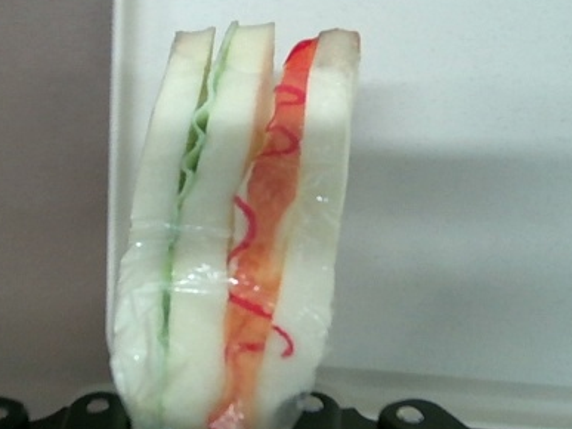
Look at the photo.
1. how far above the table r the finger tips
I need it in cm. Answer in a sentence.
I'd estimate 9.8 centimetres.
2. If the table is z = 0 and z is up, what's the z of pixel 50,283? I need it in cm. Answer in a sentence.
Its height is 0.0 centimetres.
